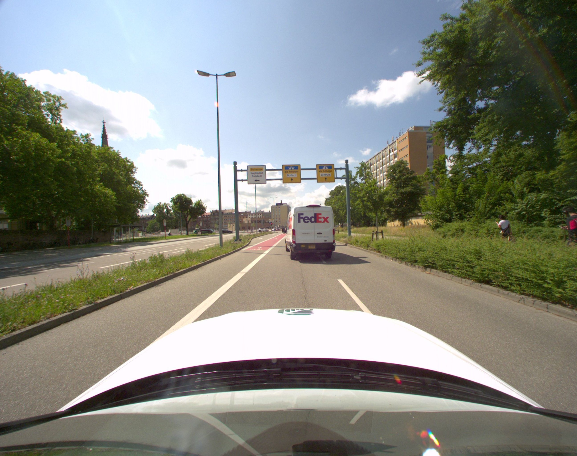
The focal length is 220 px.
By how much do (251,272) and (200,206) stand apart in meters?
56.7

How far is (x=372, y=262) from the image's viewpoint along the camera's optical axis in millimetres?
9047

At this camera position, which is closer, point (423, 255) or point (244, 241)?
point (423, 255)

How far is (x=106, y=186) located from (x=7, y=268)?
22.5m

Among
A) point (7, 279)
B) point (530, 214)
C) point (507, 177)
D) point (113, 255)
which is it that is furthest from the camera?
point (507, 177)

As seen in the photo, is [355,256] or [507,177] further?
[507,177]

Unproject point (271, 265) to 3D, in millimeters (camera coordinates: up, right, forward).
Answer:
(-1574, -865, 8984)

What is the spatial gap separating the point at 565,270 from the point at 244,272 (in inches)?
293

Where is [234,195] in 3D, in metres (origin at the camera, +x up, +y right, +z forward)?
(2.92, -5.45, 20.19)

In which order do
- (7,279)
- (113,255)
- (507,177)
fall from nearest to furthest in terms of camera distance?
(7,279)
(113,255)
(507,177)

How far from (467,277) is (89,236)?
173 feet

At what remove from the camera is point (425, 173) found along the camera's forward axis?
33270 millimetres

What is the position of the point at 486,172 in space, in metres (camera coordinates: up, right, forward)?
(5.77, 21.11, 23.44)

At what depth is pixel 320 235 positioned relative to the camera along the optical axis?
9428 millimetres

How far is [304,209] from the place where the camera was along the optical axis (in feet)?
31.2

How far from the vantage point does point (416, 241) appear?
8563 mm

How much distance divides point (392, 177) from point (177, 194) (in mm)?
49784

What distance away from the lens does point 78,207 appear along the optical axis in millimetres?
24136

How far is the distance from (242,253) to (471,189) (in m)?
21.1

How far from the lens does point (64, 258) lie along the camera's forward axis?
17.1 metres

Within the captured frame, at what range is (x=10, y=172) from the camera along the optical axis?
18.2 m

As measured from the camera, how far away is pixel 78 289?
5.21 metres

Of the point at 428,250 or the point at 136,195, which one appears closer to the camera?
the point at 428,250
